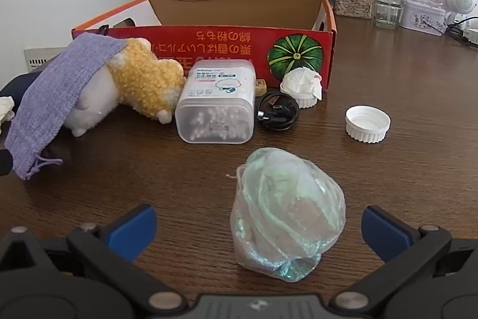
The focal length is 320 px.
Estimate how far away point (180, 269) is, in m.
0.168
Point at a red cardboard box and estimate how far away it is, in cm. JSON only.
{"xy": [279, 33], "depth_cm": 31.8}
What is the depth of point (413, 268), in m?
0.064
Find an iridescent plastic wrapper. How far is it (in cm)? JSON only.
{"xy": [289, 208], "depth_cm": 13.7}
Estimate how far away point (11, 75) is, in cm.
120.1
